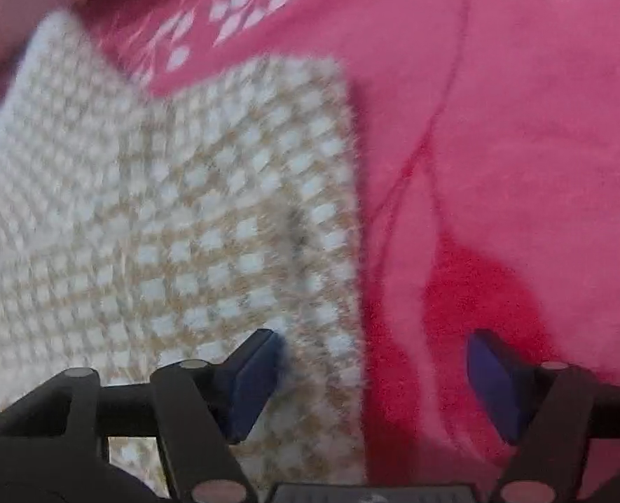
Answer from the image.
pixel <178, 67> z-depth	273 millimeters
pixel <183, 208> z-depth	193 millimeters
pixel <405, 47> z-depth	211 millimeters
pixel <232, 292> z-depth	170 millimeters
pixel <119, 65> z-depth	300 millimeters
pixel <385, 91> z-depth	206 millimeters
